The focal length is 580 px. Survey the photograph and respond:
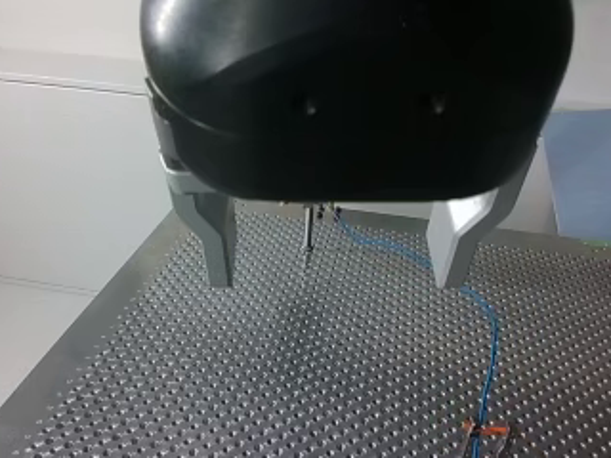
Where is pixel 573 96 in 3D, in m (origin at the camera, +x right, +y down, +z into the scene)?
(0.665, -0.329, 1.474)

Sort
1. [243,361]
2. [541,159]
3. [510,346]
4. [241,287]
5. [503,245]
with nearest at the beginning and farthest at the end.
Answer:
[243,361]
[510,346]
[241,287]
[503,245]
[541,159]

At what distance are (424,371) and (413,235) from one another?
1.084ft

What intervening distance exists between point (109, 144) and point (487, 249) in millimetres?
1083

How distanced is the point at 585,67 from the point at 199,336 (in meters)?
1.206

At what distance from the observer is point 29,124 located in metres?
1.607

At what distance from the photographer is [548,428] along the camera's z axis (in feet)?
2.023

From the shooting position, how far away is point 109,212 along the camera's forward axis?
169.7 centimetres

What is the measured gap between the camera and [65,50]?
1.716 m

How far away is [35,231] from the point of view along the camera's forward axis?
5.860 ft

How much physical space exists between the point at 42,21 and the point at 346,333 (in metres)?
1.447

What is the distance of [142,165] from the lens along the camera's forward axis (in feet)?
5.249

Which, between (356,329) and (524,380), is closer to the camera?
(524,380)

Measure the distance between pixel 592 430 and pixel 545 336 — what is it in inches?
6.09

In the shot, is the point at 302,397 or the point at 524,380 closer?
the point at 302,397

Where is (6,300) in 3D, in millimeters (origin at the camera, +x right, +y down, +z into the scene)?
(-953, 228, 1828)

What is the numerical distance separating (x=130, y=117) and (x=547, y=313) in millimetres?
1160

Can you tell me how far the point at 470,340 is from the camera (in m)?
0.739

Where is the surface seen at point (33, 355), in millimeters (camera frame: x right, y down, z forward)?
(-765, 357, 1610)

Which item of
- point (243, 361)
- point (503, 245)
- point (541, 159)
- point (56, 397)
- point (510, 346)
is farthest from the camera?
point (541, 159)

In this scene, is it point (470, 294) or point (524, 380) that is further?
point (470, 294)

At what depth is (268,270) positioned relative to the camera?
853mm

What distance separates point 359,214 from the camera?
3.379 ft
